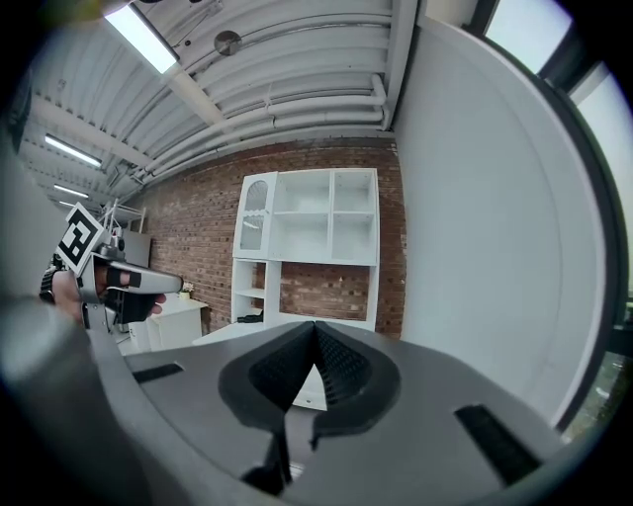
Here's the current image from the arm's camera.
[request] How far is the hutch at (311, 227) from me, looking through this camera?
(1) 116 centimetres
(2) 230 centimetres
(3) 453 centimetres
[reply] 1
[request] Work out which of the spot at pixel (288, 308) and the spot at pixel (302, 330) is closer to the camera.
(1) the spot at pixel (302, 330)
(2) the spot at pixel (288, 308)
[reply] 1
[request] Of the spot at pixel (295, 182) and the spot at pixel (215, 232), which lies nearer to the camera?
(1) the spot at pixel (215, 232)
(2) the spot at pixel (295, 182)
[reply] 2
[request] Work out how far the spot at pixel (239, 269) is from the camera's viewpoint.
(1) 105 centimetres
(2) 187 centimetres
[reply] 1
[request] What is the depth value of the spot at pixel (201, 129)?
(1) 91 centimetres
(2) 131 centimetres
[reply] 2
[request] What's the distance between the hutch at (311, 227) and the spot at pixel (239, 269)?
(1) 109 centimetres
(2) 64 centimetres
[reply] 2
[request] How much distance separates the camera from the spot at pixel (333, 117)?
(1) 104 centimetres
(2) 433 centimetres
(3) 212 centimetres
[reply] 1
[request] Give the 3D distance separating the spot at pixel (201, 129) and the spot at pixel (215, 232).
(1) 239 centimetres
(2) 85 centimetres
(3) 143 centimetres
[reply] 3
